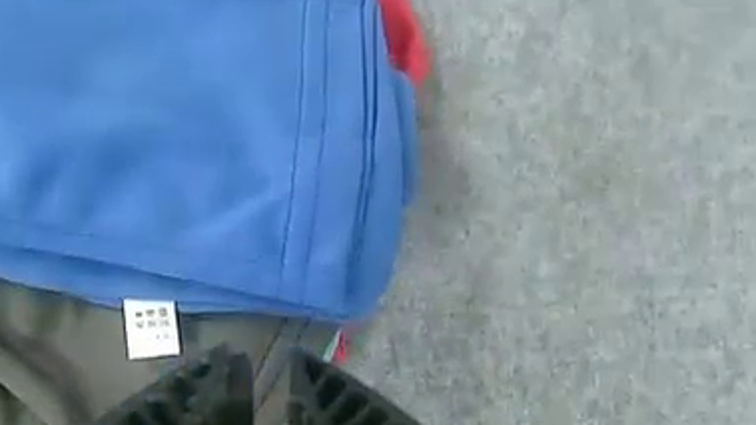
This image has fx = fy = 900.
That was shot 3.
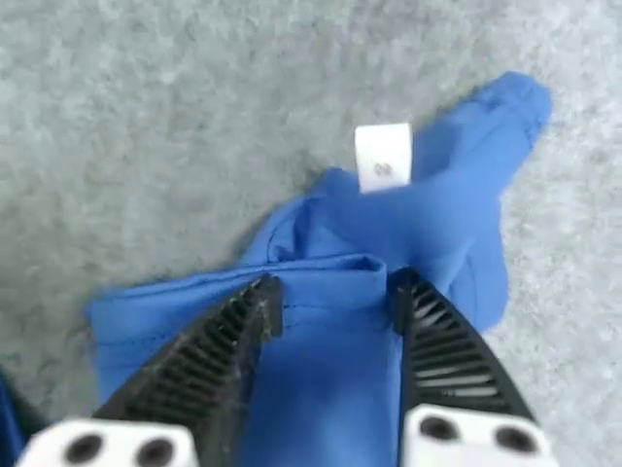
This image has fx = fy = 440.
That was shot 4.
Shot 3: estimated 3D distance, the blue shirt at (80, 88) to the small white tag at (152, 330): 0.07 m
